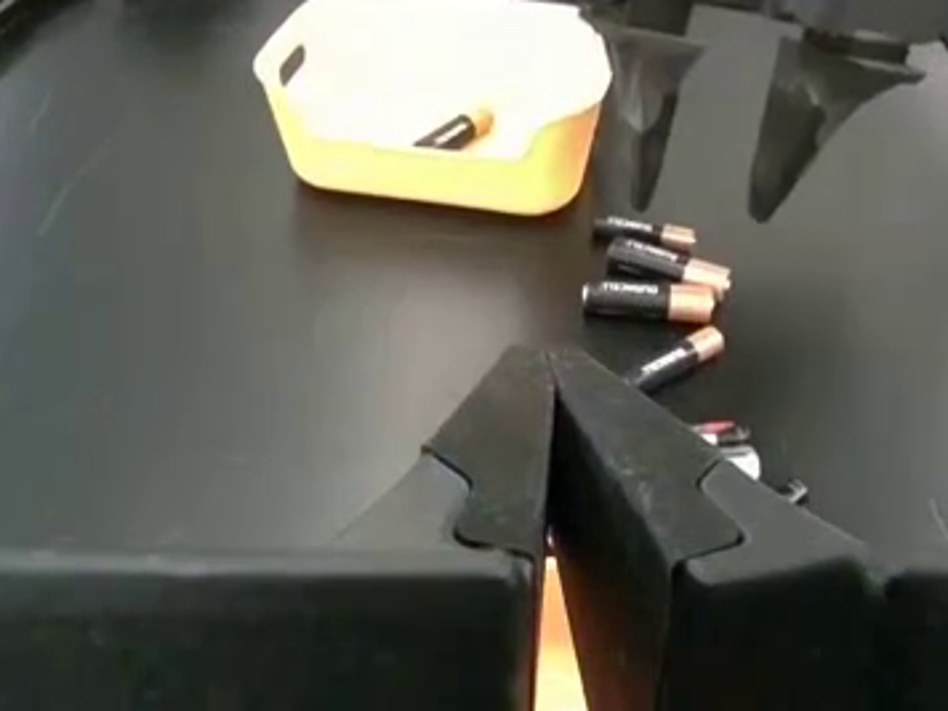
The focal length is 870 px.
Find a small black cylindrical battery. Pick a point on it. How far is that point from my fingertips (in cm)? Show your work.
Where the fingertips would meet: pixel (545, 394), depth ≈ 11.0 cm
Small black cylindrical battery: pixel (621, 299), depth ≈ 36.3 cm
Ahead = object depth - fingertip depth = 36.3 - 11.0 = 25.3 cm
Right of the fingertips ≈ 5.5 cm
Down from the fingertips ≈ 0.4 cm
Total distance = sqrt(ahead^2 + right^2 + down^2) = sqrt(25.3^2 + 5.5^2 + 0.4^2) = 25.9 cm
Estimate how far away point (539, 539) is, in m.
0.06
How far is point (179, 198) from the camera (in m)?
0.44
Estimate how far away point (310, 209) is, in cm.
43.6
